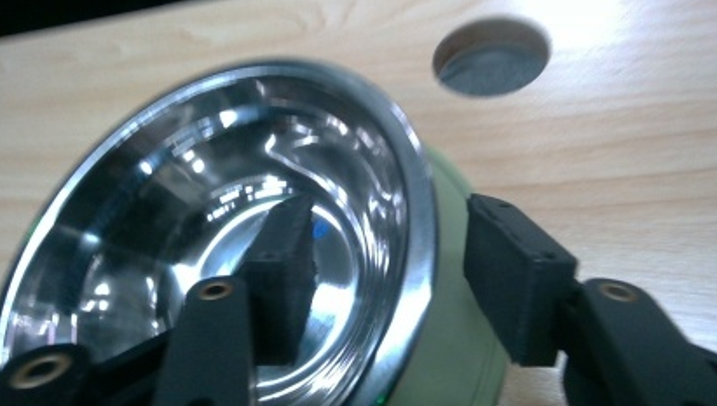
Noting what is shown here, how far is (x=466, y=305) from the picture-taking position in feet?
0.39

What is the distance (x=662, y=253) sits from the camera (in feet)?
0.37

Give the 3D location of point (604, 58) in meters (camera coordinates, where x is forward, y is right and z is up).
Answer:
(0.149, 0.097, 0.057)

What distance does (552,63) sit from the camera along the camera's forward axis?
156 millimetres

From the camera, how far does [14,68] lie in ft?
1.04

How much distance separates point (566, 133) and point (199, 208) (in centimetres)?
15.3

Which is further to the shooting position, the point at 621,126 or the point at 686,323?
the point at 621,126

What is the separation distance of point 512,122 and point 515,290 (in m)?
0.09

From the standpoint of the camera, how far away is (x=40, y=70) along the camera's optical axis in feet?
0.99

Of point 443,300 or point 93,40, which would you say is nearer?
point 443,300

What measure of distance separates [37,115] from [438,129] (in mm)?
287

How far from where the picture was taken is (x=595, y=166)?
131mm

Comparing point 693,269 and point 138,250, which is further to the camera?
point 138,250

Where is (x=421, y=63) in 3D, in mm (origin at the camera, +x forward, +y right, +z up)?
(178, 29, 65)

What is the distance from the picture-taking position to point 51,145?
0.24 metres

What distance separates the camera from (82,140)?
23.7 cm

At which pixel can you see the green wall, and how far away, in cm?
(440, 361), 11.4 cm

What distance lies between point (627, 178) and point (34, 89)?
386 millimetres
